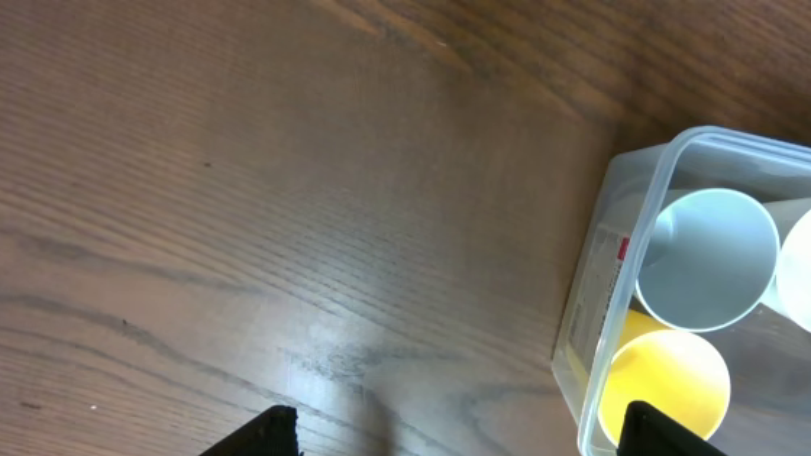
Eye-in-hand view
Report the distance the container at (x=801, y=432) lies ahead of the fingertips along the gripper's heading.
=> 0.204 m.
The distance from the gripper fingertips to the yellow cup at (x=669, y=374) is what?
=> 0.232 m.
How big is the sideways gap from the hand to the container at (x=801, y=432), and which way?
=> 0.281 m to the right.
Find the gripper-frame vertical offset from the pointing axis to the container at (x=801, y=432).
=> 0.215 m down.
